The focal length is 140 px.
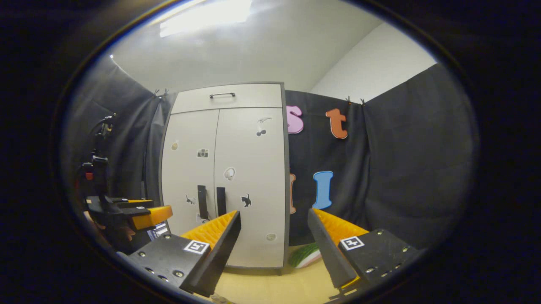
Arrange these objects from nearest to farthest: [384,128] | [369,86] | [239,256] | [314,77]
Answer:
[239,256] < [384,128] < [369,86] < [314,77]

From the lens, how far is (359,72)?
3.576ft

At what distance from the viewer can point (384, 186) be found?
75.3 centimetres

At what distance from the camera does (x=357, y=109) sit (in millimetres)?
1041

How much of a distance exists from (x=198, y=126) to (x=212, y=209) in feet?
1.24

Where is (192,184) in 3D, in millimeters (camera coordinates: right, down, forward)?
(-302, 127, 445)

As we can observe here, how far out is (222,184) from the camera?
0.46 metres

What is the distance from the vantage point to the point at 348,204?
34.69 inches

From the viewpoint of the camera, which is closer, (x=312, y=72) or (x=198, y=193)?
(x=198, y=193)

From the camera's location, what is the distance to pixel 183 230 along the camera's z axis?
40.2 cm

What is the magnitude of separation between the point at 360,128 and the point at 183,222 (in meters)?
1.42

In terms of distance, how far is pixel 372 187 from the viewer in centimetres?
86.6

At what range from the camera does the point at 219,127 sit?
495 mm

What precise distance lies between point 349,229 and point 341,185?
3.136 ft

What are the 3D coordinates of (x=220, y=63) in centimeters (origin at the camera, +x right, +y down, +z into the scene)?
(-80.4, -165.7, 157.6)

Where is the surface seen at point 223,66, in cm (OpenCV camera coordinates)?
(-77.0, -163.9, 167.3)

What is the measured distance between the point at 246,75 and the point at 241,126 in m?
2.12

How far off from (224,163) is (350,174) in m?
0.91

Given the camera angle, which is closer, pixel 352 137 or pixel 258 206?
pixel 258 206

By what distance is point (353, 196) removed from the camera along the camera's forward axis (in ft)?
2.93

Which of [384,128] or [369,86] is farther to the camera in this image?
[369,86]

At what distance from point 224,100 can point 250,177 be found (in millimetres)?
386

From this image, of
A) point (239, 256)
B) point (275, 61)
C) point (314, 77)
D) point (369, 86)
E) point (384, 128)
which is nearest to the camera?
point (239, 256)
